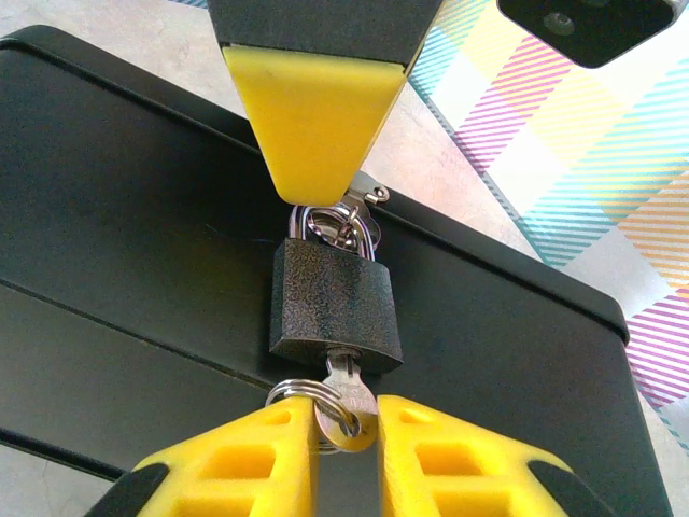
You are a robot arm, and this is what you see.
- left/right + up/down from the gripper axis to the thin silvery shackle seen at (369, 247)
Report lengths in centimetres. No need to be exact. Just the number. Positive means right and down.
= (1, -2)
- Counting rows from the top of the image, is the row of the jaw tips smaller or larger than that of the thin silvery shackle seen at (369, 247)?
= larger
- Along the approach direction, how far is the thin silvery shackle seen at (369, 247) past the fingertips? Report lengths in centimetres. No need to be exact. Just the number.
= 5
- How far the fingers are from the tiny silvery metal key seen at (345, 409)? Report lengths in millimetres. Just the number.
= 4
